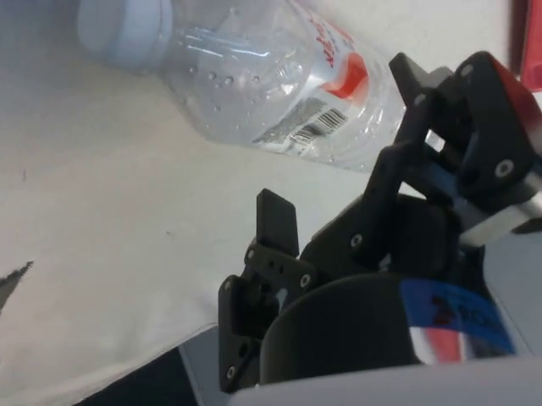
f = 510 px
Seen from the camera, the bottle at column 272, row 84 lies at a depth of 20.3 centimeters.
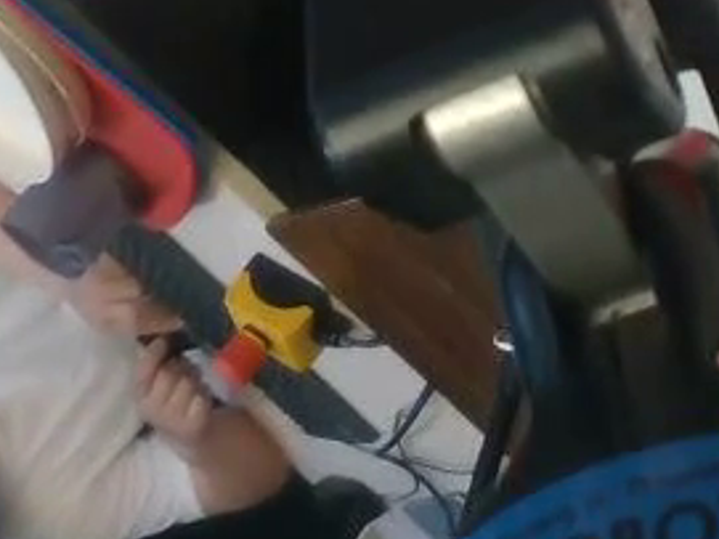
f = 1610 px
Seen from the camera, the white shirt at column 3, row 396 lies at a depth of 197.8 centimeters.
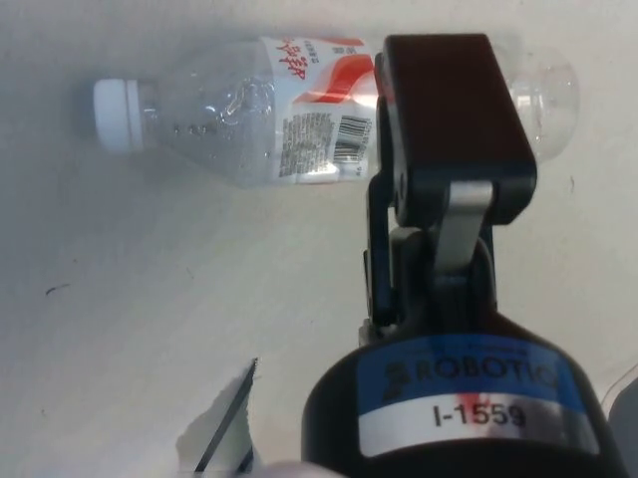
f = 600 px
Seen from the camera, the bottle at column 290, row 111 lies at a depth of 25.9 centimeters.
